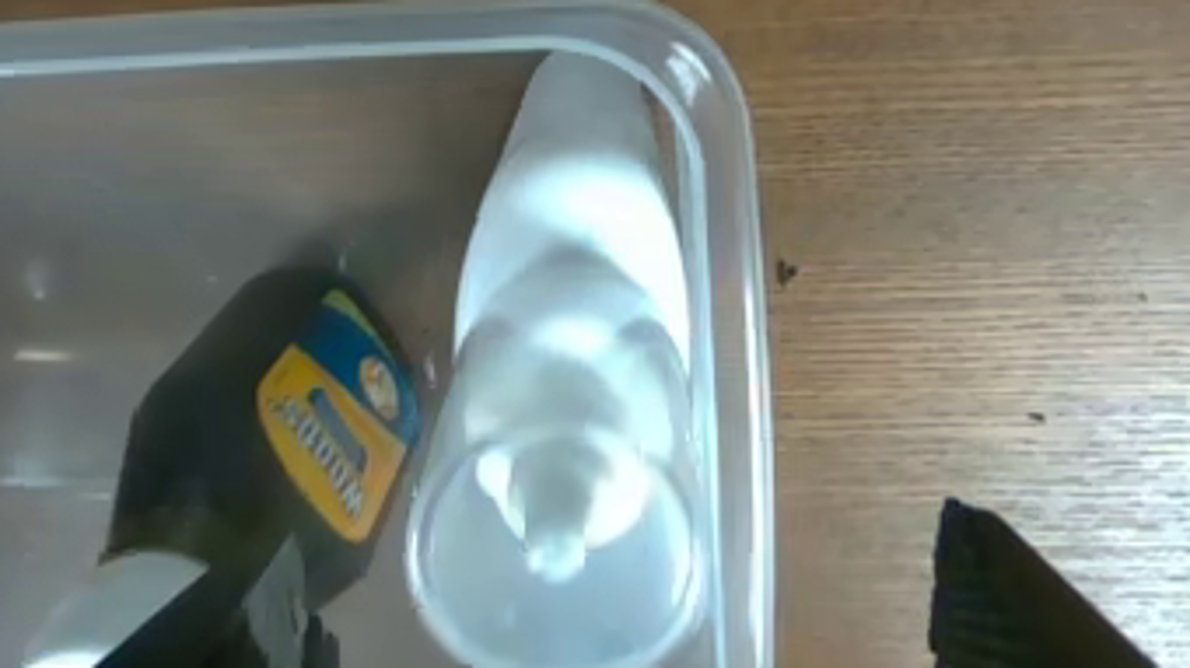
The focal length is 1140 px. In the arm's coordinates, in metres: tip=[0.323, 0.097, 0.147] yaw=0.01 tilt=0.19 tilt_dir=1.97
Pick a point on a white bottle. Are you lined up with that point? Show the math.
White bottle: pixel (551, 529)
Spot straight below the gripper: (597, 402)
Gap right in the image ≈ -0.004 m
Gap up in the image ≈ -0.012 m
Image right, in the arm's axes = (cos(yaw), sin(yaw)) = (cos(0.01), sin(0.01)) = (1.000, 0.010)
Image up, in the arm's axes = (-sin(yaw), cos(yaw)) = (-0.010, 1.000)
Move = gap right × image right + gap up × image up = -0.004 × (1.000, 0.010) + (-0.012) × (-0.010, 1.000) = (-0.004, -0.012) m
New position = tip + move = (0.323, 0.097) + (-0.004, -0.012) = (0.319, 0.085) m
Distance to move = √((-0.004)² + (-0.012)²) = 0.013 m
Lined up (within 0.02 m)? 0.013 < 0.02, so yes
